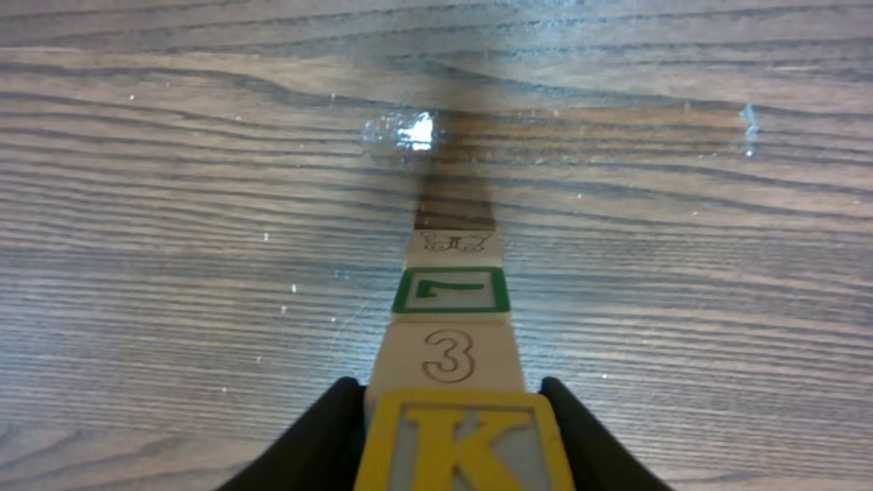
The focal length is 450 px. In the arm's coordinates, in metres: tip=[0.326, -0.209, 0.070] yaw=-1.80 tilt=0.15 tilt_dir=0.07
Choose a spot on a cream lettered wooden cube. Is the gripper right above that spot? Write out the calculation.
Cream lettered wooden cube: at (441, 247)
Spot straight below the gripper: (444, 272)
Offset right in the picture: about 0.000 m
Offset up in the picture: about 0.015 m
Picture right, in the arm's axes = (cos(yaw), sin(yaw)) = (cos(-1.80), sin(-1.80)) = (-0.227, -0.974)
Picture up, in the arm's axes = (-sin(yaw), cos(yaw)) = (0.974, -0.227)
Move = offset right * picture right + offset up * picture up = 0.000 * (-0.227, -0.974) + 0.015 * (0.974, -0.227) = (0.015, -0.003) m
Goal = tip + move = (0.326, -0.209) + (0.015, -0.003) = (0.341, -0.212) m
Length of the move = sqrt(0.015^2 + (-0.003)^2) = 0.015 m
Lined up (within 0.02 m)? 0.015 < 0.02, so yes
